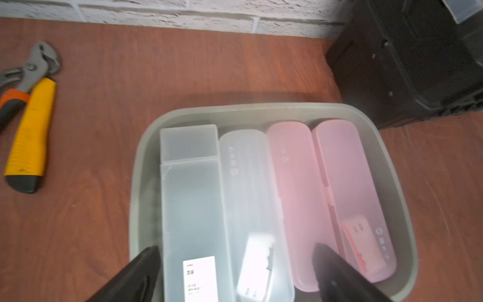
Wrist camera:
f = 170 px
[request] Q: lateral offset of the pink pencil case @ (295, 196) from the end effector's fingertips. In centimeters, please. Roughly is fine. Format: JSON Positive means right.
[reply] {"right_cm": 8}
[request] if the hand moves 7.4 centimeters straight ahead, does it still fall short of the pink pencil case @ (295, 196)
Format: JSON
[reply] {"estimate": true}
